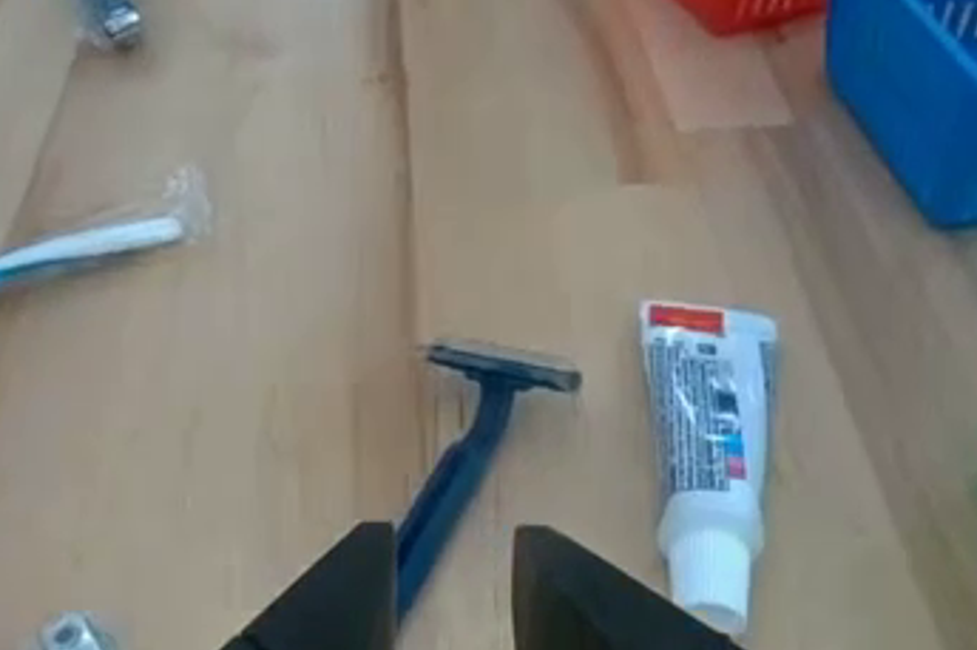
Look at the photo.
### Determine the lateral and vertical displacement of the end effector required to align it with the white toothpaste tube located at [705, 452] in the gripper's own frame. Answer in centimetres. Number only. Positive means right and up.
6.4, -3.1

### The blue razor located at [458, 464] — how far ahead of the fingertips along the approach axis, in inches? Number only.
4.8

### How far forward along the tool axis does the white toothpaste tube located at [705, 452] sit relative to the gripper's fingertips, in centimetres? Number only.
10.1

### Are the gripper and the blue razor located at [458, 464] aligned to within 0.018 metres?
No.

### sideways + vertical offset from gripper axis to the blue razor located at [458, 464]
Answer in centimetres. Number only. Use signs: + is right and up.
0.9, -4.3

